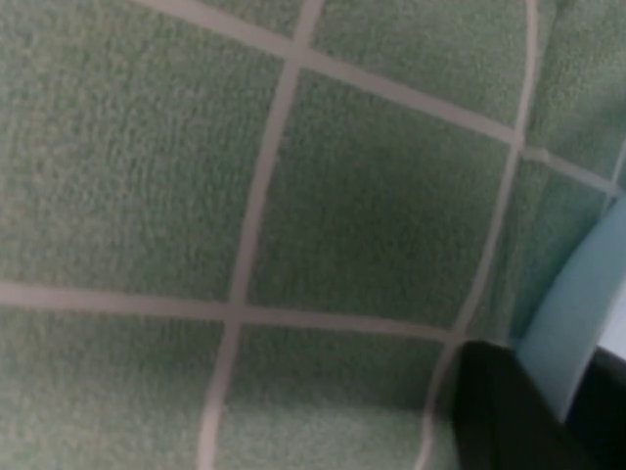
Input: Depth ordering question: the point at (216, 181) in front of the point at (593, 439) relative to the camera? (yes/no)
Output: yes
Input: how far away is the point at (290, 109) from the camera in this shot
(Unit: meters) No need to be exact.
Output: 0.09
Input: i need the depth for the point at (342, 343)
(Unit: meters) No need to be exact.
Output: 0.10
Input: Depth estimate for the point at (439, 298), please. (Unit: meters) No need to be exact.
Output: 0.11
Input: Report the point-to-point distance between the point at (593, 439) and the point at (243, 167). (Unit: meters) No need to be exact.
Output: 0.08
